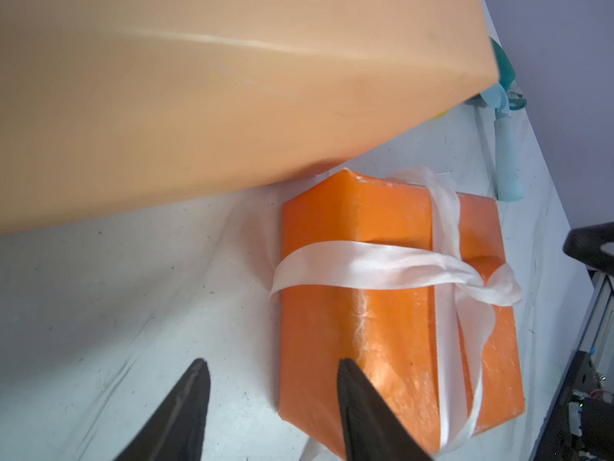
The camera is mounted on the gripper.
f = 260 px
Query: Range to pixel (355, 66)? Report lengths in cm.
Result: 6.9
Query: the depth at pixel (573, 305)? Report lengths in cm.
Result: 46.6
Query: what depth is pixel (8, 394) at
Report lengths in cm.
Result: 10.3
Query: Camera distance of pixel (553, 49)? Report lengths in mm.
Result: 494
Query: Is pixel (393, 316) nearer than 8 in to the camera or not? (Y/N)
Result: Y
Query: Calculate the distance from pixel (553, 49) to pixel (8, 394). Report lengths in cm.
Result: 77.2
